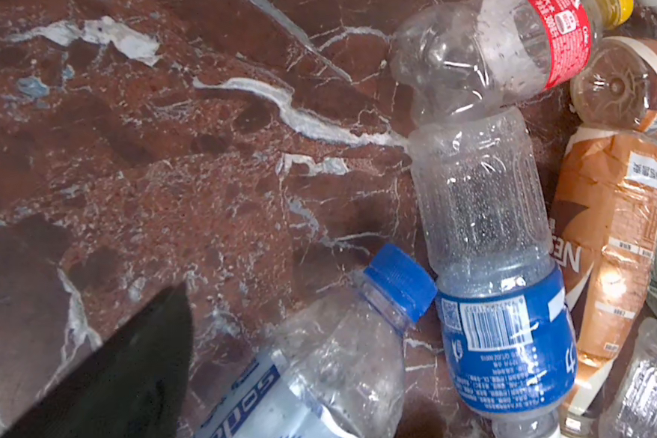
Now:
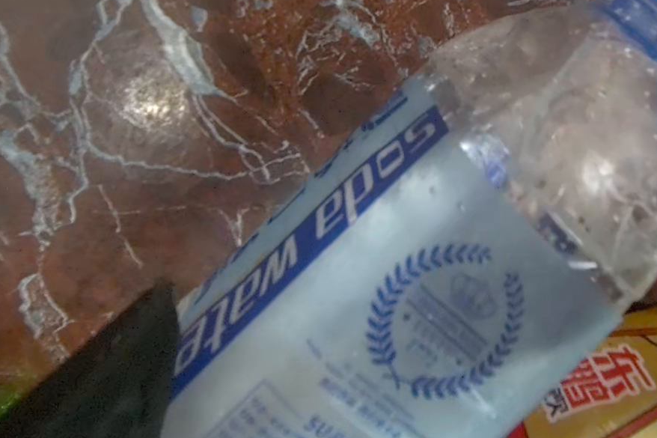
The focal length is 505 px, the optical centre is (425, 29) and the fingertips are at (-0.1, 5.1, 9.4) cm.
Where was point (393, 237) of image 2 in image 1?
out of view
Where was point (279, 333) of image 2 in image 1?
out of view
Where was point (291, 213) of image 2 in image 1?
out of view
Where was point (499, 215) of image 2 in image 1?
[304, 417]
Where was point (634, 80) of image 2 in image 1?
[370, 331]
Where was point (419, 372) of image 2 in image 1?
out of view
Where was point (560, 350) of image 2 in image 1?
out of view
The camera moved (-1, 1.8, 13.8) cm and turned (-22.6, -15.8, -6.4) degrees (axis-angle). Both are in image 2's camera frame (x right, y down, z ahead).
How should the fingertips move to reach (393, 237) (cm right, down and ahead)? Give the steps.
Same point in image 1: out of view, so can't triangulate
Estimated depth ~ 8.8 cm
Right of the camera ~ -0.6 cm
Down from the camera ~ 3.4 cm
From the fingertips = (right, down, depth) - fingertips = (-0.6, 3.4, 8.8) - (-0.1, 5.1, 9.4) = (-0.5, -1.7, -0.6) cm
Between the fingers? maybe
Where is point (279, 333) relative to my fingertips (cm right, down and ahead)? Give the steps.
Same point in image 1: out of view, so can't triangulate
Estimated depth ~ 8.7 cm
Right of the camera ~ -2.5 cm
Down from the camera ~ 4.9 cm
From the fingertips = (right, down, depth) - fingertips = (-2.5, 4.9, 8.7) - (-0.1, 5.1, 9.4) = (-2.4, -0.2, -0.7) cm
Between the fingers? maybe
